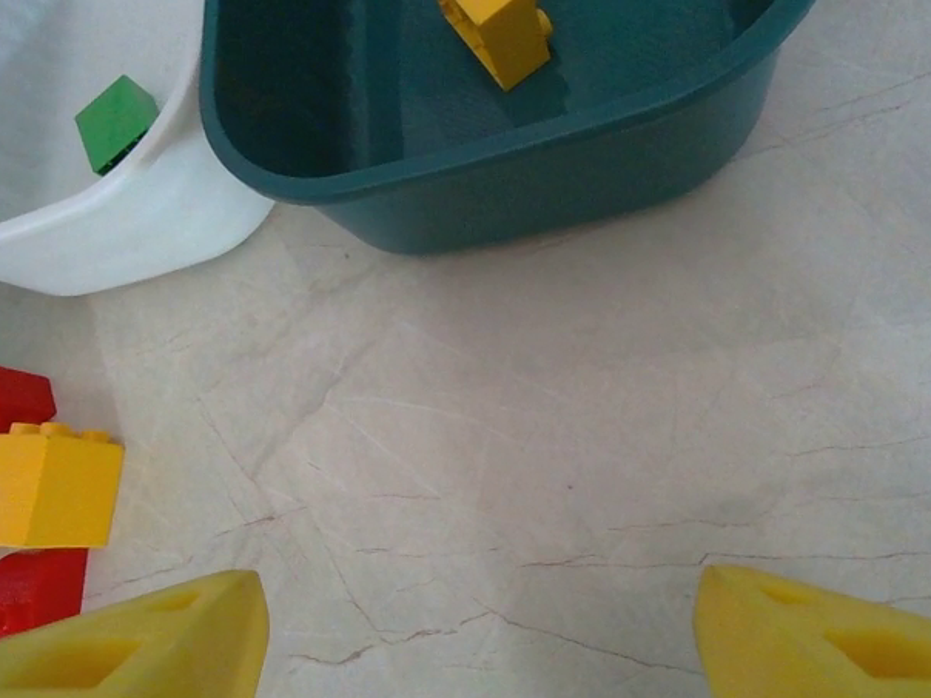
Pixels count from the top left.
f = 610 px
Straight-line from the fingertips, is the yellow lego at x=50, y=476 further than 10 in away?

No.

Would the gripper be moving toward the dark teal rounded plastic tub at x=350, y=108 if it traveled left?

Yes.

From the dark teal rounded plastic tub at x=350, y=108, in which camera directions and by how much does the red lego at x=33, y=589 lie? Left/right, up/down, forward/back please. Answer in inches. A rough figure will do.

Left 4 in, down 7 in, back 1 in.

